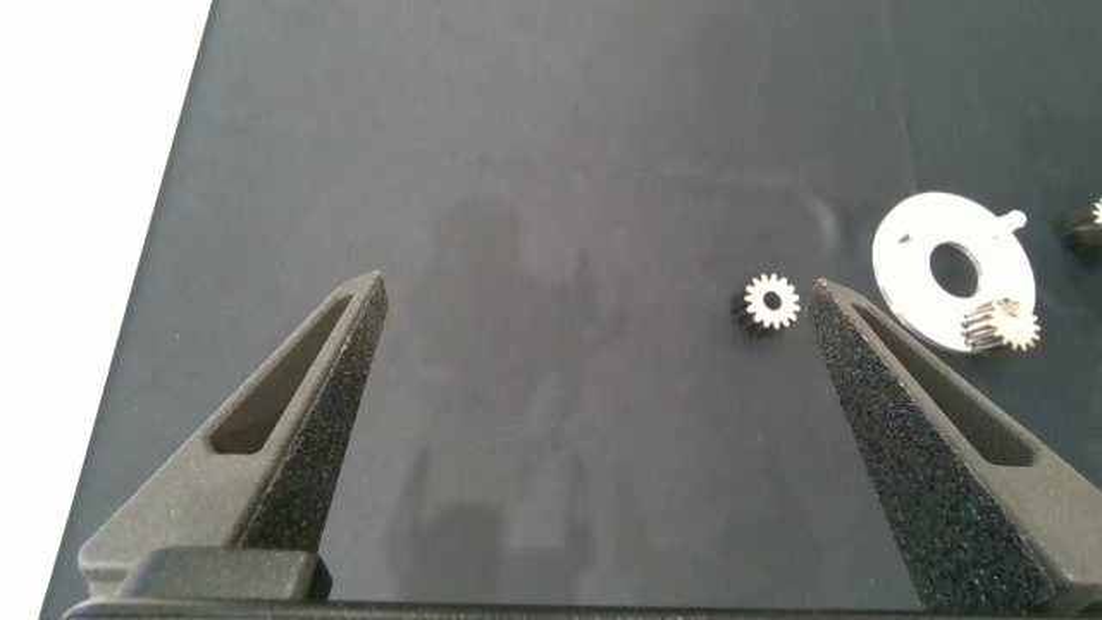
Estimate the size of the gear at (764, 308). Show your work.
Physical size ≈ 4.6 cm
Edge pixels: (746, 325), (790, 285)
Apparent size = sqrt((790 - 746)^2 + (325 - 285)^2) = 59 px
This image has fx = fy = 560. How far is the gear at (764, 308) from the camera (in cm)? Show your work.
Distance = focal length * physical size / apparent size = 560 * 4.6 / 59 = 43.7 cm
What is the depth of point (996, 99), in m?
0.529
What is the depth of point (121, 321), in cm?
36.9
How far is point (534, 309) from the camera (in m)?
0.411
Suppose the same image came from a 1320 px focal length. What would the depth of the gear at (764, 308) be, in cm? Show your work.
Distance = focal length * physical size / apparent size = 1320 * 4.6 / 59 = 102.9 cm
